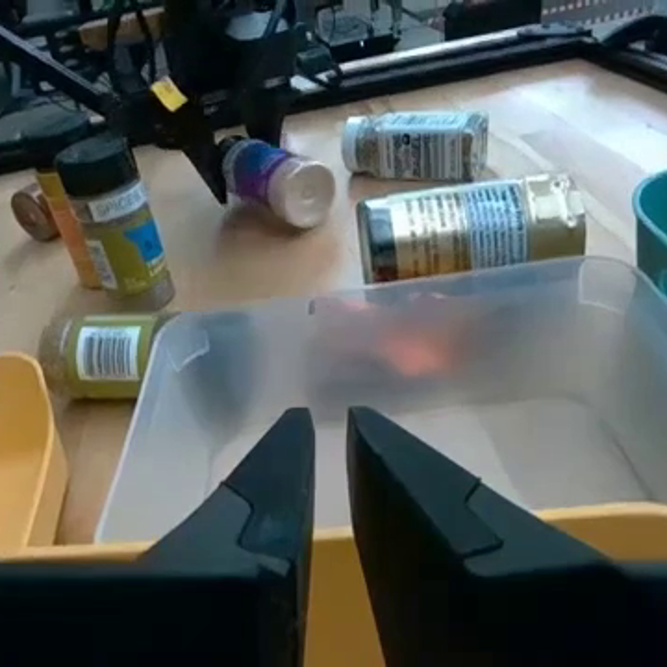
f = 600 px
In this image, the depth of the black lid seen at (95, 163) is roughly 35.9 centimetres.
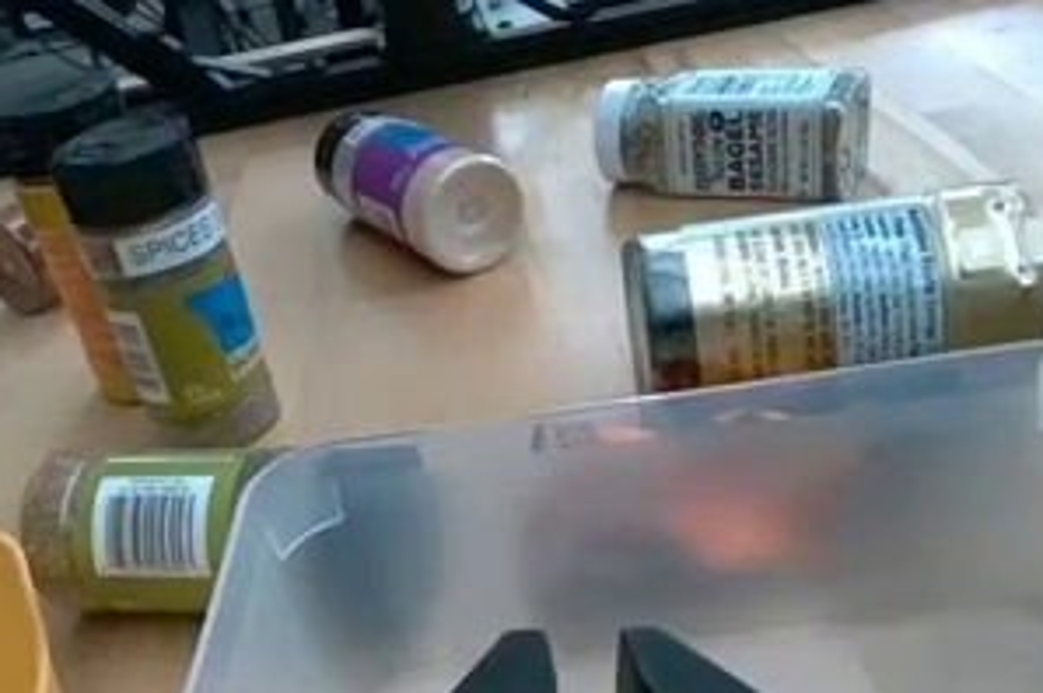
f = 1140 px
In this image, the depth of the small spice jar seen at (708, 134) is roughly 51.3 centimetres.
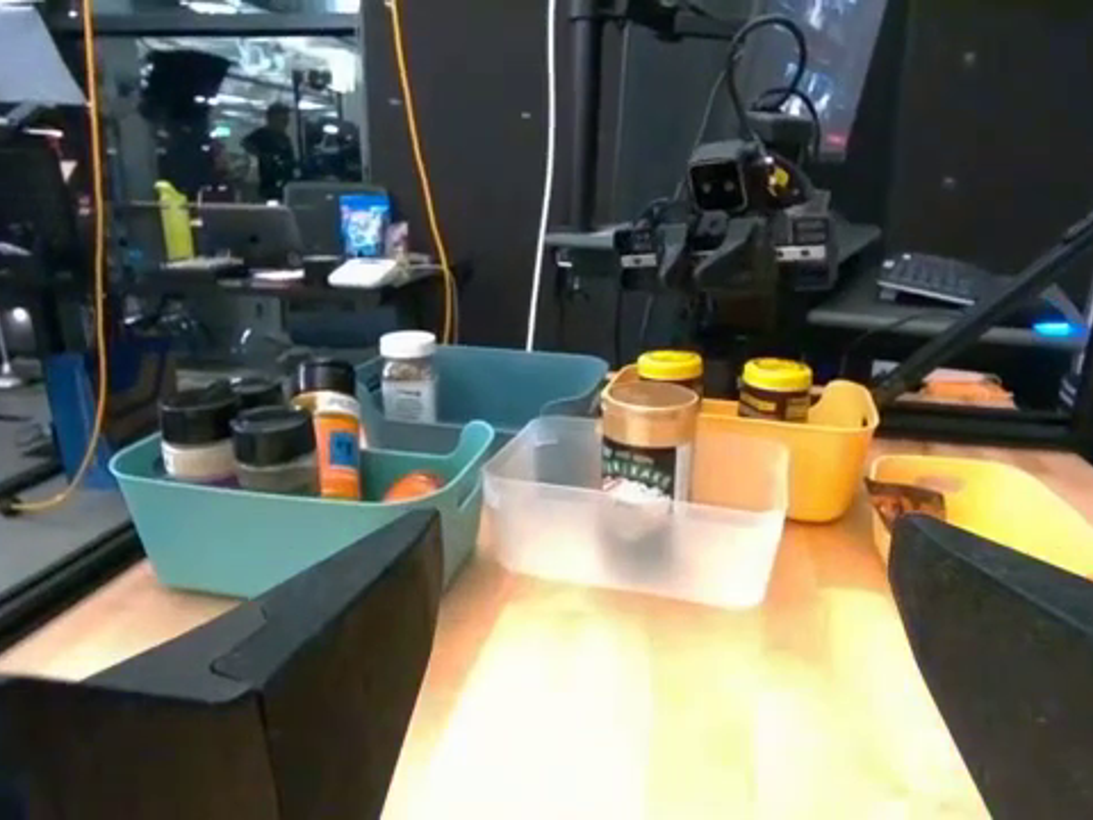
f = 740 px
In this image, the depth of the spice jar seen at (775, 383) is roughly 53.3 centimetres.
